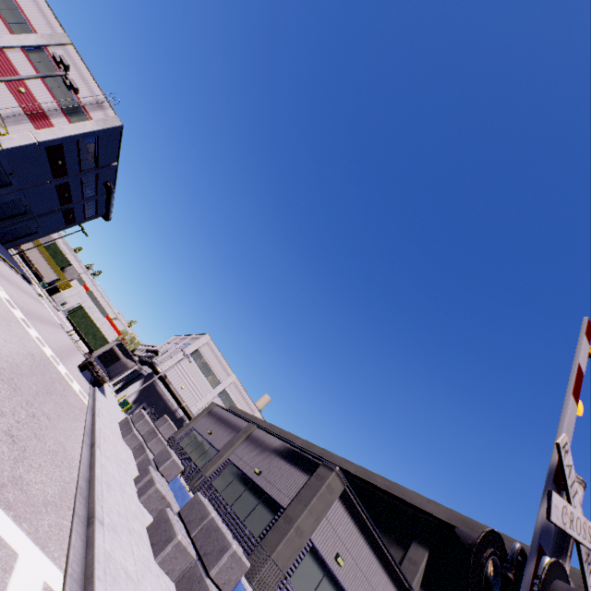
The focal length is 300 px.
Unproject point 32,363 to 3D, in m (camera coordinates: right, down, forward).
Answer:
(-11.50, 2.97, 12.94)

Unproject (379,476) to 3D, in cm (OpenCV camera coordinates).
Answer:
(575, 1242, 2033)

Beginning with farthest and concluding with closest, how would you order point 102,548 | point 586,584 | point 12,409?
point 12,409 > point 102,548 > point 586,584

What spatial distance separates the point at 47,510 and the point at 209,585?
5.15 metres

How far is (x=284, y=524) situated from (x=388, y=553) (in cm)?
631

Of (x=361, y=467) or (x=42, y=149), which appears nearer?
(x=361, y=467)

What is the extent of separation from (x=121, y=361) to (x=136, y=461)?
77.3 feet

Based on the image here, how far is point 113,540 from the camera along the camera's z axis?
6957 millimetres

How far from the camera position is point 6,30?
83.9 feet

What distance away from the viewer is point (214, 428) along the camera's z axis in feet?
73.6

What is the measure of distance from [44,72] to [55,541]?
3754 centimetres

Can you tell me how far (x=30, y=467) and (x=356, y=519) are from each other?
503 inches

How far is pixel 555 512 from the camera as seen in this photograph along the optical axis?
2775 mm

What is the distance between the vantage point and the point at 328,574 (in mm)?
12391

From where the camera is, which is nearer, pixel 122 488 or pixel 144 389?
pixel 122 488

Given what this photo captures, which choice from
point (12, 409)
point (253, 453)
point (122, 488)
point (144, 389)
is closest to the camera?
point (12, 409)

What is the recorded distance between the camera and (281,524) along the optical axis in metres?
11.8

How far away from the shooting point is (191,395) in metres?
45.4

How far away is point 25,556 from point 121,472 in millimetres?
9450

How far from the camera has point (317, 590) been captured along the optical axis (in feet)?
39.4

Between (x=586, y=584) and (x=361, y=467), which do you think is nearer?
(x=586, y=584)

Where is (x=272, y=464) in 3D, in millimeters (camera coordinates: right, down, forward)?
(-1190, 8911, 15539)

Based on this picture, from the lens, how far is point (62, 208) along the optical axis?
39.2 m
